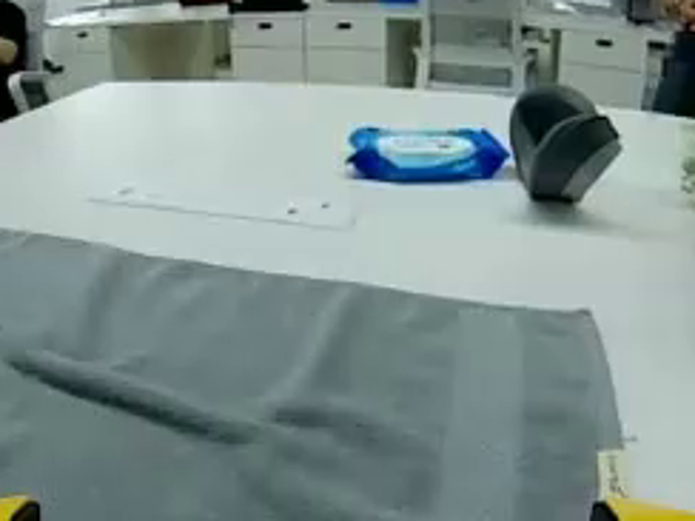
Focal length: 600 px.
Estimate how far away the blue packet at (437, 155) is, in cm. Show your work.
True size ~ 17.4 cm
Edges: (354, 153), (508, 157)
Apparent size = sqrt((508 - 354)**2 + (157 - 153)**2) = 154 px
Depth = focal length * true size / apparent size = 600 * 17.4 / 154 = 67.8 cm
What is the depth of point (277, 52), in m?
2.891
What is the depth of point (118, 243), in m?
0.537
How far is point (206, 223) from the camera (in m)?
0.564
